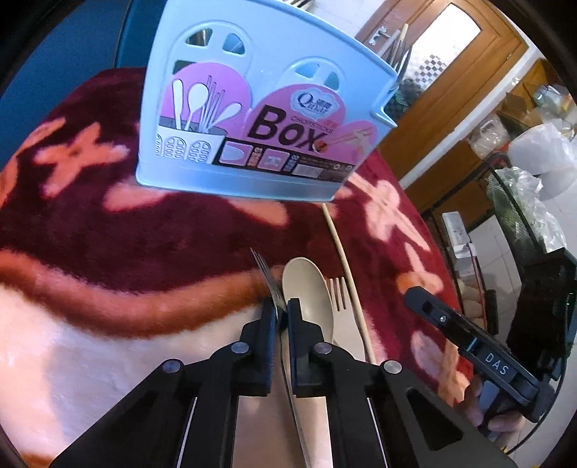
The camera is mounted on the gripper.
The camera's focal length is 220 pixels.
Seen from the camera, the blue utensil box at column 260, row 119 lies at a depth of 0.116 m.
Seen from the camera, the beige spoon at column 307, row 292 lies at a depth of 0.136 m.
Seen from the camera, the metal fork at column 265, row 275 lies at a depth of 0.132 m.
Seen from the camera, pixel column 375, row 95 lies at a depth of 0.115 m.
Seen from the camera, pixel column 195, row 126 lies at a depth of 0.110 m.
